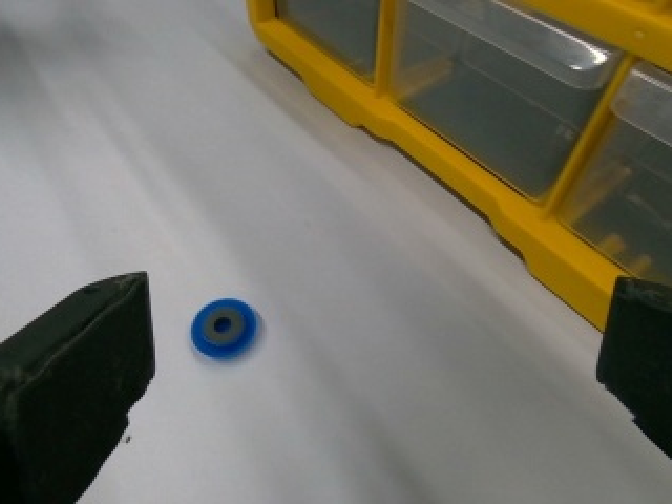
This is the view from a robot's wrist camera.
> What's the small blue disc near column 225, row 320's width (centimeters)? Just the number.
2.9
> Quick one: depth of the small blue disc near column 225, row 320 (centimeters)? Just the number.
21.0
